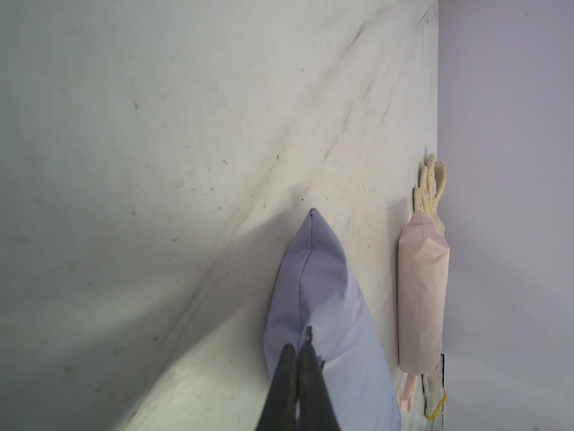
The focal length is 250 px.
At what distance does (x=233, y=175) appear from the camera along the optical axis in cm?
10.2

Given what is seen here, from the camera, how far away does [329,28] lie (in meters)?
0.148

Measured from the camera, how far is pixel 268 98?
0.114 m

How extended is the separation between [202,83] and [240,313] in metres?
0.086

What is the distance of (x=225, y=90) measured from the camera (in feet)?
0.318

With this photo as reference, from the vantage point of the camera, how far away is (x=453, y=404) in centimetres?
62.3

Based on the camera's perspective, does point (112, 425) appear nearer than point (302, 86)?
Yes

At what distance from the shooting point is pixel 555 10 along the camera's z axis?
0.343m

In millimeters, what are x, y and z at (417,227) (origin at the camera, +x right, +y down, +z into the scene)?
(142, 12, 266)

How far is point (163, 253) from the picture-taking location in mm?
84

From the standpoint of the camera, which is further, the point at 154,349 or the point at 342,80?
the point at 342,80

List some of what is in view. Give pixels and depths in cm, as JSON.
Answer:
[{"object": "lilac sleeve", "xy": [321, 290], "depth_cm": 11.2}, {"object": "pink sleeve", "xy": [422, 298], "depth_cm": 25.9}]

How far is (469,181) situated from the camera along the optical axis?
465mm

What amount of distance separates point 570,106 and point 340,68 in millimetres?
448

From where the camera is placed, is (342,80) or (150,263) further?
(342,80)

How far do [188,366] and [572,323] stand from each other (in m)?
0.660

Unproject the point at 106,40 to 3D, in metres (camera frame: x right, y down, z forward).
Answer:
(-0.047, -0.043, 0.069)

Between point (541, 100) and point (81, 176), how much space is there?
57.2cm
